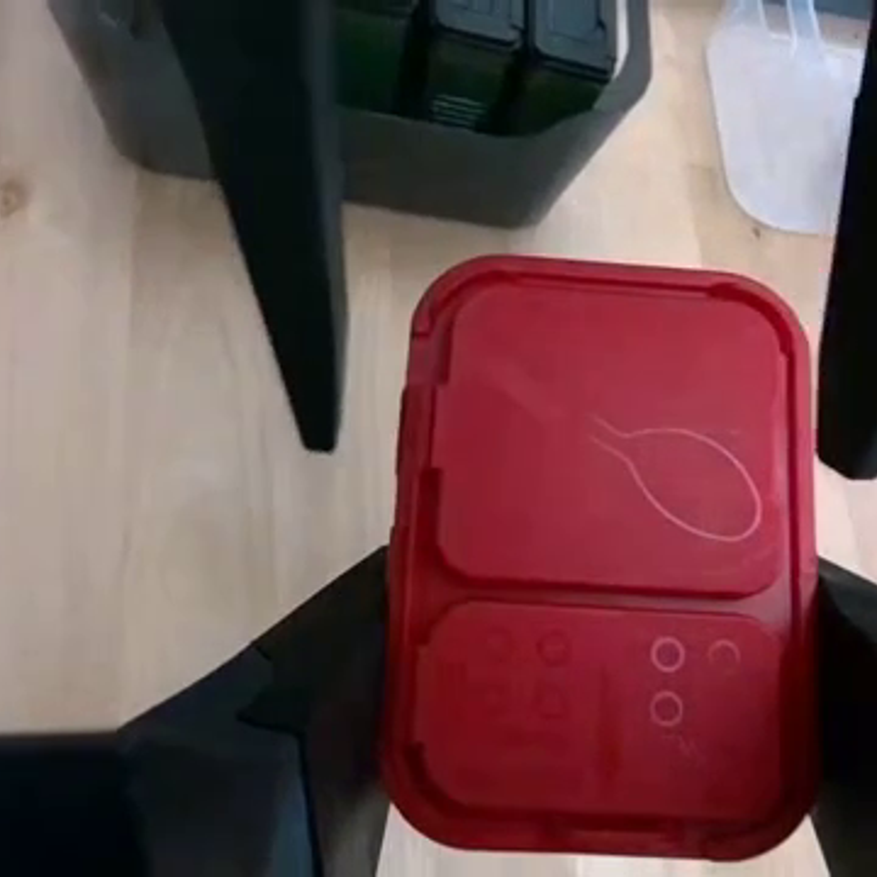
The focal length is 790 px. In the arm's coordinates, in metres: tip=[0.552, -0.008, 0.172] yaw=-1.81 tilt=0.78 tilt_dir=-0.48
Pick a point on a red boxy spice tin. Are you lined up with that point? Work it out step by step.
Red boxy spice tin: pixel (607, 561)
Where the gripper would land if it went straight down: (585, 576)
Error right in the picture ≈ -0.006 m (as if seen from straight overhead; perspective puts the point's pixel right of the landing spot)
Error up in the picture ≈ -0.004 m
Picture right, in the arm's axes = (cos(yaw), sin(yaw)) = (cos(-1.81), sin(-1.81)) = (-0.237, -0.972)
Picture up, in the arm's axes = (-sin(yaw), cos(yaw)) = (0.972, -0.237)
Move = error right · picture right + error up · picture up = -0.006 · (-0.237, -0.972) + (-0.004) · (0.972, -0.237) = (-0.002, 0.007) m
Goal = tip + move = (0.552, -0.008) + (-0.002, 0.007) = (0.550, -0.001) m
Length of the move = √((-0.002)² + 0.007²) = 0.007 m
Lined up (within 0.02 m)? 0.007 < 0.02, so yes
